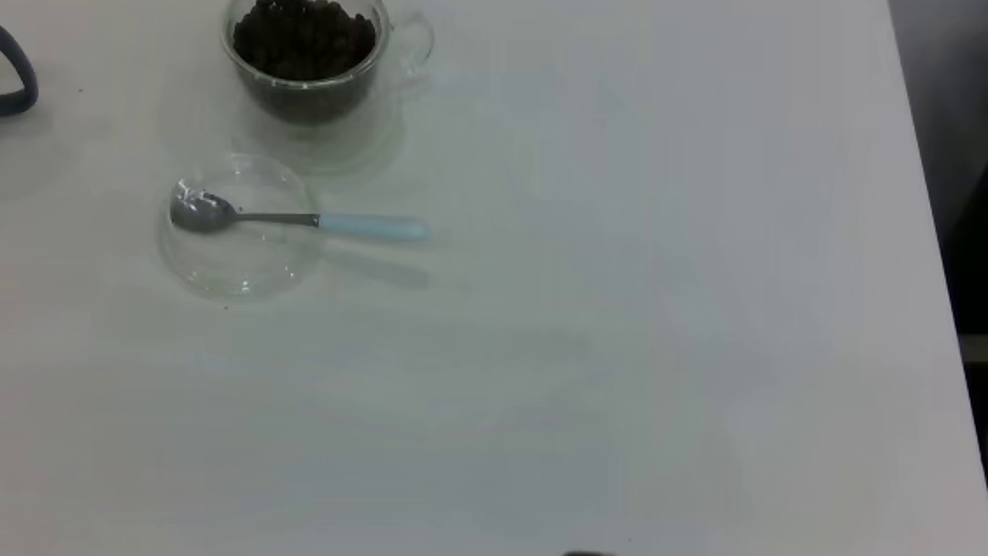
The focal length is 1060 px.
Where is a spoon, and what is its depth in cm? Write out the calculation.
Pixel: (195, 211)
Opposite edges: (170, 210), (422, 221)
Size in pixels = √((422 - 170)² + (221 - 210)²) = 252 px
True size ≈ 13.5 cm
Depth = focal length · true size / size in pixels = 1060 · 13.5 / 252 = 56.8 cm
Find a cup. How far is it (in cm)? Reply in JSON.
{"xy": [300, 102], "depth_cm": 55.2}
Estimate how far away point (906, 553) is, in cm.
48.9
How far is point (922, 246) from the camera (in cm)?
58.4
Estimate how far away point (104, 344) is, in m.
0.527
